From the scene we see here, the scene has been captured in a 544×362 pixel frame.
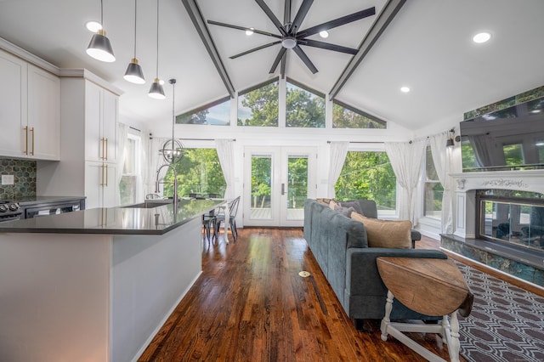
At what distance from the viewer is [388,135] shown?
5.62 meters

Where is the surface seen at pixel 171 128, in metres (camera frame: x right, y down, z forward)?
(-2.45, -1.27, 5.55)

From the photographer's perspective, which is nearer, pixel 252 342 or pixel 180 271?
pixel 252 342

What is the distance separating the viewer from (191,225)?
2.66 metres

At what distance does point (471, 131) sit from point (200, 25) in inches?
174

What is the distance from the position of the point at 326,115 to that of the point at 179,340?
17.5 ft

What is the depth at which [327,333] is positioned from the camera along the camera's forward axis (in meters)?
1.83

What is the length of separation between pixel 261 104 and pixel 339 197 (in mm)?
3041

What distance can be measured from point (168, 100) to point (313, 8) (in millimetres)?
3266

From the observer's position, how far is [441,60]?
3184mm

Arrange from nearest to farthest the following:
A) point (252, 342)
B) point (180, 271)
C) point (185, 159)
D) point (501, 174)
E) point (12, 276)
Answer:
point (12, 276), point (252, 342), point (180, 271), point (501, 174), point (185, 159)

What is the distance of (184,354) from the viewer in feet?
5.22

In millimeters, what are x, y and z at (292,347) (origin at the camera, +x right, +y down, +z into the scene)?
(153, 1226, 1675)

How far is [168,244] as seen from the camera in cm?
207

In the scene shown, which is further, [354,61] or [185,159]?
[185,159]

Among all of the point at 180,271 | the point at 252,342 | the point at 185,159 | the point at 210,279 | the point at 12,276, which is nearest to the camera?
the point at 12,276

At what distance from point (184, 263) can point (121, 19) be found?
9.36ft

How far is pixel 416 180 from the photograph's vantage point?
5340 mm

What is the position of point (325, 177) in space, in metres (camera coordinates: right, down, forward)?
(1.34, -0.10, 5.67)

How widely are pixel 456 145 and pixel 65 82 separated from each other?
6.30m

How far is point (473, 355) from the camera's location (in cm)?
162

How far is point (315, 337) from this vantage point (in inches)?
70.2

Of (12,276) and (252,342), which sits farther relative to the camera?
(252,342)
